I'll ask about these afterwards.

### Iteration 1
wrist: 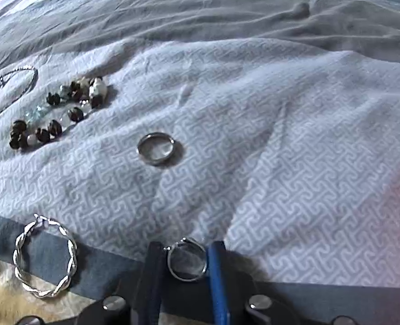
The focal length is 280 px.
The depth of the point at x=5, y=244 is 12.3 centimetres.
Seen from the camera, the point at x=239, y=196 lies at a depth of 13.1 centimetres.

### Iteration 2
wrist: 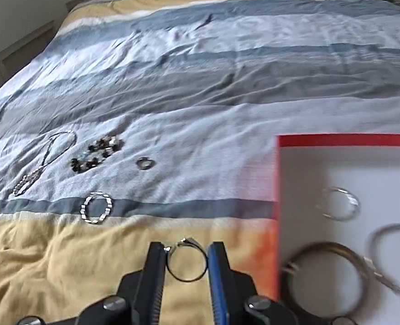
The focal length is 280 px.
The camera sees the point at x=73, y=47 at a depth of 105.9 centimetres.

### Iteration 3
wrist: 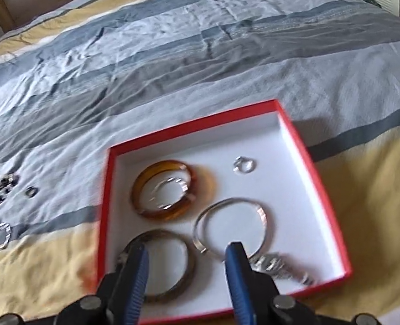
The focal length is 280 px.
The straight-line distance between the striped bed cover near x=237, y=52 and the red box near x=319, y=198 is 34.4 centimetres.
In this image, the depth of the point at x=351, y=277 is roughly 19.1 centimetres.
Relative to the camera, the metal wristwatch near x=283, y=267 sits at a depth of 21.7 centimetres.
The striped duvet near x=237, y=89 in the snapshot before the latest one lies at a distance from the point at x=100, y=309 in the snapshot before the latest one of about 43.2 centimetres.
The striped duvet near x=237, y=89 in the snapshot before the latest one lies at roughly 45.6 centimetres from the camera.
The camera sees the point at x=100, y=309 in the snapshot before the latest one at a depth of 6.6 centimetres.
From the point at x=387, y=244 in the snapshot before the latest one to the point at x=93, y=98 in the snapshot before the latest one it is 55.9 centimetres.
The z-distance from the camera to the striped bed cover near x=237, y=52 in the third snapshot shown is 48.1 centimetres.
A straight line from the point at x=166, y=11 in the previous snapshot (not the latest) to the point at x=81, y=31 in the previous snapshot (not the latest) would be 44.3 centimetres long.
